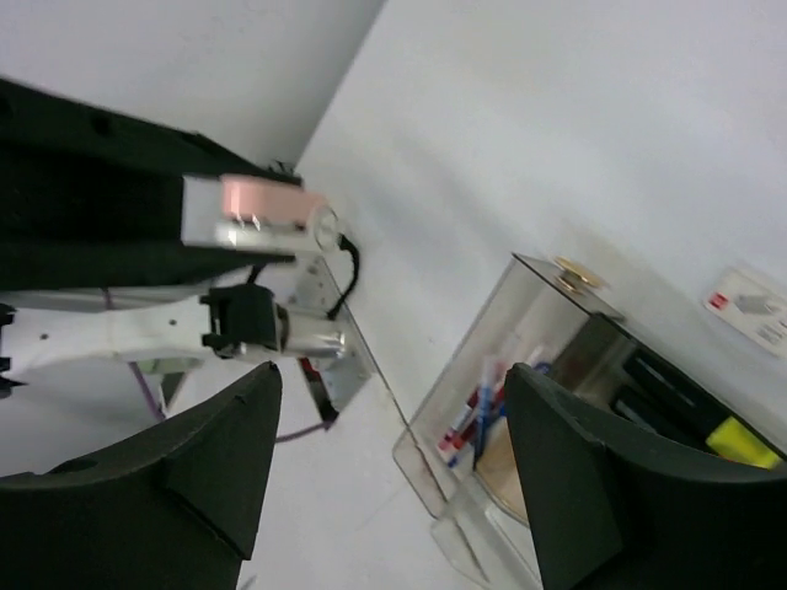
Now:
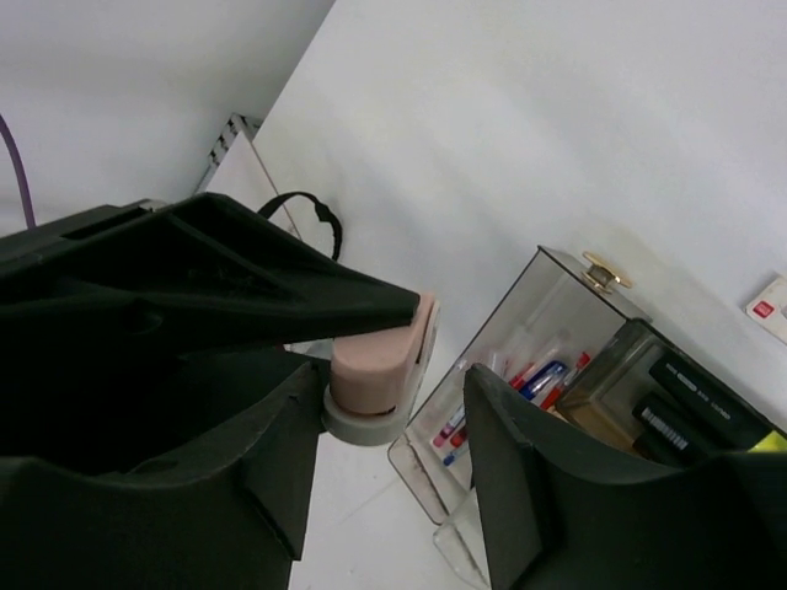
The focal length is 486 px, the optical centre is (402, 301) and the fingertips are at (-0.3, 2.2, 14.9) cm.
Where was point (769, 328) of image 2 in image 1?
[724, 318]
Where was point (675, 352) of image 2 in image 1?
[641, 346]
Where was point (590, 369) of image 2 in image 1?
[571, 367]
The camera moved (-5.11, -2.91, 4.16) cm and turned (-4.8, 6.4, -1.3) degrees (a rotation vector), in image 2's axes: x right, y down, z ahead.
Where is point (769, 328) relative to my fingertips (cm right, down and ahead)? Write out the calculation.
In image 1: (724, 318)
Lens distortion: small
Without the rotation = (724, 318) rotated by (4.8, -6.4, 1.3) degrees = (651, 284)
Disparity in x = 651 − 769 = -118 px
Pixels from centre = 651 − 402 = 249 px
Depth = (focal length × move right − pixels from centre × move ahead) ÷ disparity = (486 × (-5.11) − 249 × 4.16) ÷ (-118) = (-2483.46 − 1035.84) ÷ (-118) = -3519.3 ÷ (-118) = 29.8 cm
Right of the camera ≈ 22.9 cm
Down from the camera ≈ 1.7 cm
Offset = (right, down, depth) − fingertips = (22.9, 1.7, 29.8) − (-0.3, 2.2, 14.9) = (23.2, -0.5, 14.9) cm
Between the fingers? no
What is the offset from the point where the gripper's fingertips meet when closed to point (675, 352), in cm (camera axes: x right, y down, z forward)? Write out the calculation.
In image 1: (641, 346)
Lens distortion: small
Without the rotation = (641, 346) rotated by (4.8, -6.4, 1.3) degrees = (575, 309)
Disparity in x = 575 − 675 = -100 px
Pixels from centre = 575 − 402 = 173 px
Depth = (focal length × move right − pixels from centre × move ahead) ÷ disparity = (486 × (-5.11) − 173 × 4.16) ÷ (-100) = (-2483.46 − 719.68) ÷ (-100) = -3203.14 ÷ (-100) = 32.0 cm
Right of the camera ≈ 18.2 cm
Down from the camera ≈ 3.4 cm
Offset = (right, down, depth) − fingertips = (18.2, 3.4, 32.0) − (-0.3, 2.2, 14.9) = (18.5, 1.2, 17.1) cm
Between the fingers? no
